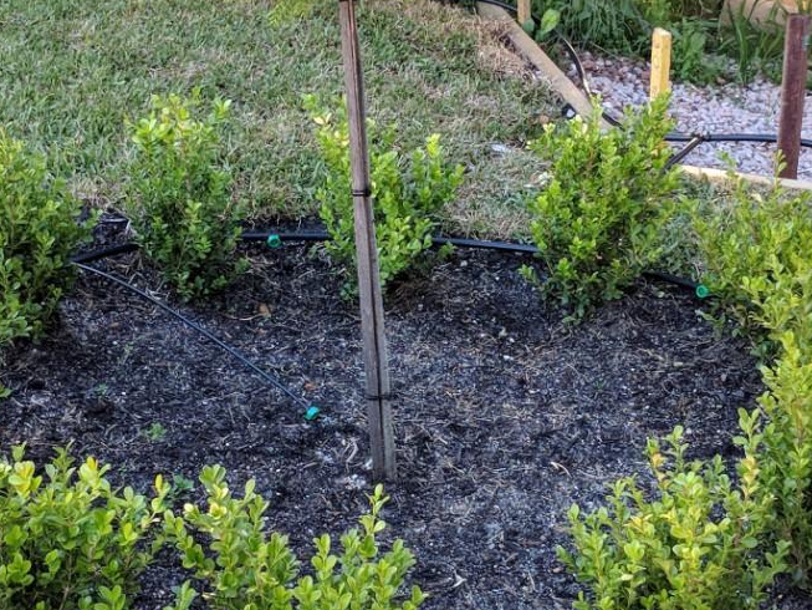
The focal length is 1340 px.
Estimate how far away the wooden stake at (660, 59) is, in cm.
441.8
